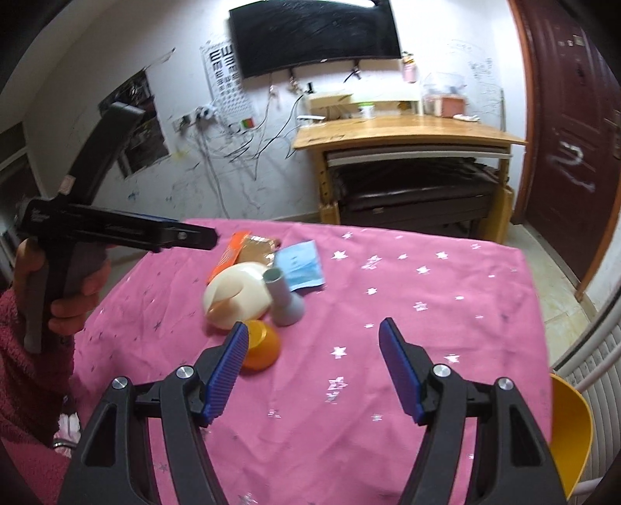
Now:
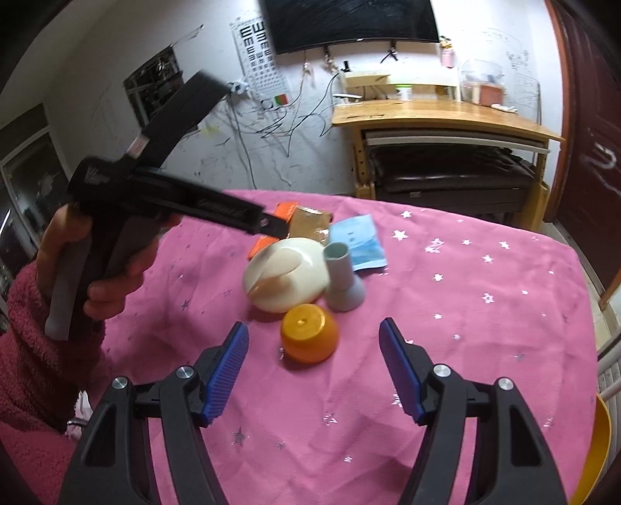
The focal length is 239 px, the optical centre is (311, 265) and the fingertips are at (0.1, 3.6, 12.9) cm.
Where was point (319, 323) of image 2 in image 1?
[260, 336]
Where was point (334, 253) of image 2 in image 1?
[271, 277]
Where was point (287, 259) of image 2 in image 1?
[234, 284]
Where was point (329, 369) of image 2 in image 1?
[273, 374]
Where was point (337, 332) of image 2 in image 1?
[279, 343]
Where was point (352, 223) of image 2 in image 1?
[296, 249]
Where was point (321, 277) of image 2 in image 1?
[264, 297]
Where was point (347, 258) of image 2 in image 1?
[282, 280]
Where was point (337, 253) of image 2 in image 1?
[273, 276]
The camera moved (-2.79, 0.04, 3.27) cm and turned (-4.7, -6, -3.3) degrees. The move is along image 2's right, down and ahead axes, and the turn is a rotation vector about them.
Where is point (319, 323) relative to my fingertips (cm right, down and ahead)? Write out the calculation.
In image 1: (260, 336)
Lens distortion: too large to triangulate
Estimated depth ≈ 15.0 cm
Right of the camera ≈ 0.5 cm
Down from the camera ≈ 3.8 cm
Offset = (right, down, depth) - fingertips = (0.5, 3.8, 15.0) - (0.1, 3.6, 12.9) = (0.4, 0.2, 2.1) cm
Is that point where the fingertips would close? no
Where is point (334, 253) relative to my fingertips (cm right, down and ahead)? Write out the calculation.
In image 1: (271, 277)
Lens distortion: small
With the camera's turn undone = (271, 277) rotated by (4.7, 6, 3.3) degrees = (296, 256)
Parallax in x = 296 - 334 = -38 px
Pixels from centre = 296 - 311 = -15 px
Depth = (focal length × move right - pixels from centre × move ahead) / parallax = (239 × (-2.79) - (-15) × 3.27) / (-38) = (-666.81 - (-49.05)) / (-38) = -617.76 / (-38) = 16.3 cm
Right of the camera = (x - centre x) × depth / focal length = (334 - 311) × 16.3 / 239 = 1.6 cm
Down from the camera = (y - centre y) × depth / focal length = (253 - 265) × 16.3 / 239 = -0.8 cm
Offset = (right, down, depth) - fingertips = (1.6, -0.8, 16.3) - (0.1, 3.6, 12.9) = (1.5, -4.4, 3.4) cm
Is that point where the fingertips would close? no
